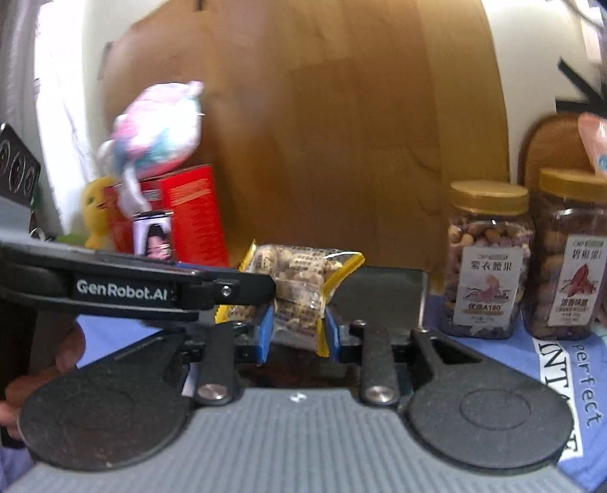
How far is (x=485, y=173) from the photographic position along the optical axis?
28.1 cm

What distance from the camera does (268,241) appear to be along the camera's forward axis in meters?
0.46

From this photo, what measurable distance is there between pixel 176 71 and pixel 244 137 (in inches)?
7.67

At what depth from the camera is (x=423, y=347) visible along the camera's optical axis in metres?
0.07

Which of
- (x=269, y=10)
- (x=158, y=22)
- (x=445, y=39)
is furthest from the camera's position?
(x=158, y=22)

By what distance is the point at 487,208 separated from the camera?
0.728ft

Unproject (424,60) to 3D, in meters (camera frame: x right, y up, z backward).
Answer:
(0.148, 0.212, -0.252)

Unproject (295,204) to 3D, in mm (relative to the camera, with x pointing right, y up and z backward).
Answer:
(-2, 57, -416)

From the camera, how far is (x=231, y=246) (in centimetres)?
49.0

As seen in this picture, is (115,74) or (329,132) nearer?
(329,132)

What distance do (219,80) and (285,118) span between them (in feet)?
0.45

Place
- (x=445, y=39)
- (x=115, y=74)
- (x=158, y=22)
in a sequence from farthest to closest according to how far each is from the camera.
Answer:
1. (x=115, y=74)
2. (x=158, y=22)
3. (x=445, y=39)

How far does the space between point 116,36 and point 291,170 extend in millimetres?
557

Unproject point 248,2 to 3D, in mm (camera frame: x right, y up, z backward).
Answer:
(-70, 351, -296)

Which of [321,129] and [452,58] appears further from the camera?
[321,129]

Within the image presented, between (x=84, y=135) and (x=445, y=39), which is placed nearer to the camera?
(x=445, y=39)

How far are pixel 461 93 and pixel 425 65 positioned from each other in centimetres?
5.2

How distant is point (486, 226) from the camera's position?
22.4cm

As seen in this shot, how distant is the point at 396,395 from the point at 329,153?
0.34 meters

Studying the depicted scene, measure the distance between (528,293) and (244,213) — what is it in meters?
0.43

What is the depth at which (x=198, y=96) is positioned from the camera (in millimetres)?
405

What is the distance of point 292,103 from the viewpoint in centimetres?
34.8

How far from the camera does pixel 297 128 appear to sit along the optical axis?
362 millimetres
